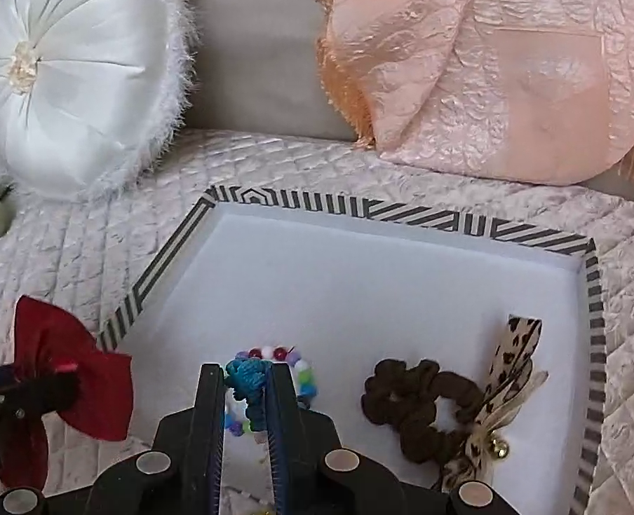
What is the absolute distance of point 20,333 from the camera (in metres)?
0.181

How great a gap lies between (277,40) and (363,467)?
18.44 inches

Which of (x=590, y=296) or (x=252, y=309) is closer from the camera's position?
(x=590, y=296)

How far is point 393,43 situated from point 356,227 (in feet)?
0.557

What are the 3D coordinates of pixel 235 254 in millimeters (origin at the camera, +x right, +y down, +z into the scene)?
(-70, -2, 367)

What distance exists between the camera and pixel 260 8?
16.73 inches

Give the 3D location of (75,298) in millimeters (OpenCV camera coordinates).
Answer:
(-232, 40, 370)

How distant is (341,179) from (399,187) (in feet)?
0.195

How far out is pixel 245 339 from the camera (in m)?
0.306

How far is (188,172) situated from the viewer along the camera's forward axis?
0.485 m

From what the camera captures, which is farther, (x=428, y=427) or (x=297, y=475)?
(x=428, y=427)

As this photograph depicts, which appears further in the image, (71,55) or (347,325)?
(71,55)

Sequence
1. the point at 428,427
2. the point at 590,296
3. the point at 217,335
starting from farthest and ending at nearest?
the point at 217,335 → the point at 590,296 → the point at 428,427

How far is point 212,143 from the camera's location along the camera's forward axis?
1.768 ft

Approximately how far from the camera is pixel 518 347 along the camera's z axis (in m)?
0.229

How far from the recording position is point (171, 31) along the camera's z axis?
0.399m

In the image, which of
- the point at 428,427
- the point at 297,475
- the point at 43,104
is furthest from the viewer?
the point at 43,104

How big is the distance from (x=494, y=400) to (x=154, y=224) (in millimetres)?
359

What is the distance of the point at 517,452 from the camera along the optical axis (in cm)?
22.0

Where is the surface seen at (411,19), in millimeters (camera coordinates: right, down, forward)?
(89, -202, 326)

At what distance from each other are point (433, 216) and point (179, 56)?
305 mm

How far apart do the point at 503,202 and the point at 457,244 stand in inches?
3.30

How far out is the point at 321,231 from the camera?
0.368 metres
